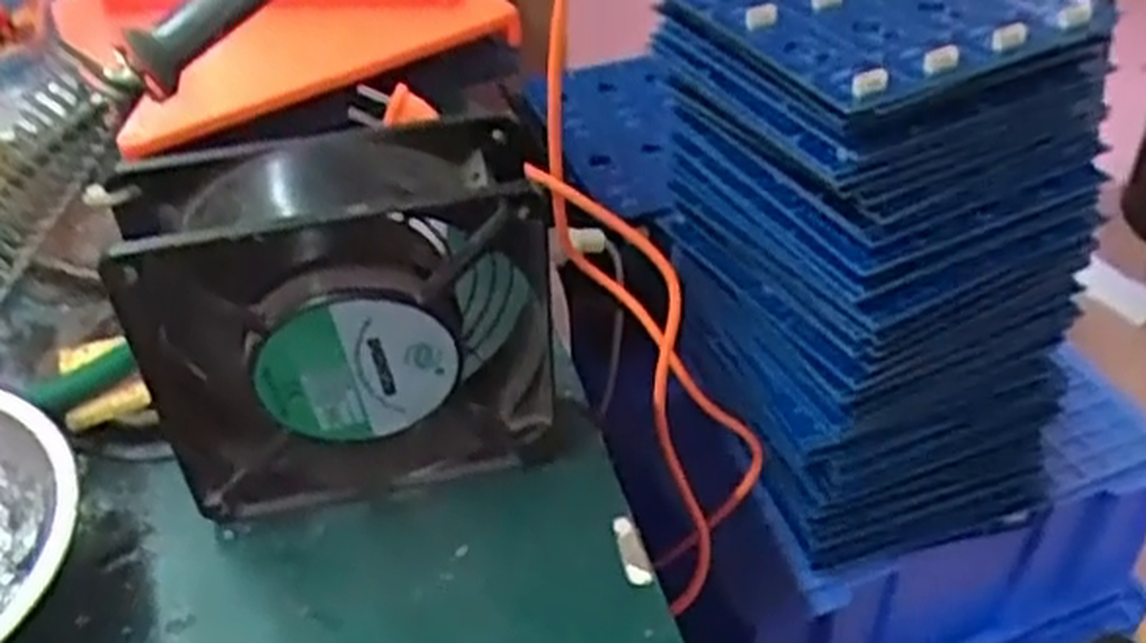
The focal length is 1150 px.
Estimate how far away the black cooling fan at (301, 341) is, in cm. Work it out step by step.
Endpoints: (99, 275), (549, 275)
Real size ~ 13.9 cm
Apparent size = 549 - 99 = 450 px
Distance from the camera = focal length * real size / apparent size = 1150 * 13.9 / 450 = 35.5 cm
